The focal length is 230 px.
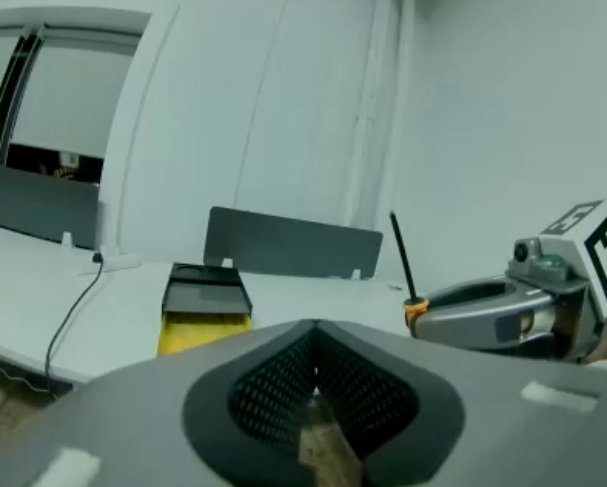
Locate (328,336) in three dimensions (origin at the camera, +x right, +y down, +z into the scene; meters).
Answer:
(0.010, 0.040, 0.097)

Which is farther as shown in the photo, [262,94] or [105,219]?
[262,94]

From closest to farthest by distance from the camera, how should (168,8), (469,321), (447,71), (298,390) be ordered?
1. (298,390)
2. (469,321)
3. (168,8)
4. (447,71)

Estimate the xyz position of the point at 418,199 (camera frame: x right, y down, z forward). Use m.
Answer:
(0.547, -0.199, 1.019)

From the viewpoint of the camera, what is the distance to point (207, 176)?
2.969 ft

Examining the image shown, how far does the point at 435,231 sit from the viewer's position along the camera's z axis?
94.9 centimetres

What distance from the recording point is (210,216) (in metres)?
0.838

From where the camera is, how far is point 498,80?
26.26 inches

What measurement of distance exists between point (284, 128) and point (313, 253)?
0.578 metres

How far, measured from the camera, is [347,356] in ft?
0.272

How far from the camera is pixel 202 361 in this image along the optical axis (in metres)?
0.070

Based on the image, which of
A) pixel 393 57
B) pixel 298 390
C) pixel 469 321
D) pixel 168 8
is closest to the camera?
pixel 298 390

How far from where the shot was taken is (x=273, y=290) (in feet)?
2.718

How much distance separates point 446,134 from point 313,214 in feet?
2.446

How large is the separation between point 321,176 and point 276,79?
1.663 ft

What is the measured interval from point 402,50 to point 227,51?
1.003m

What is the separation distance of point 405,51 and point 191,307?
159.1 centimetres

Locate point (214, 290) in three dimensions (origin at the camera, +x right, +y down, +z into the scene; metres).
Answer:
(-0.236, 0.129, 0.608)

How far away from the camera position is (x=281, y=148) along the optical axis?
0.981 metres

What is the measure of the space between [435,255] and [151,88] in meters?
1.411

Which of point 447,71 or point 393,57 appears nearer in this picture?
point 447,71

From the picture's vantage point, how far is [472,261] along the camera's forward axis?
2.663 feet

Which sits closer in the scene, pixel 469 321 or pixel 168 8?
pixel 469 321
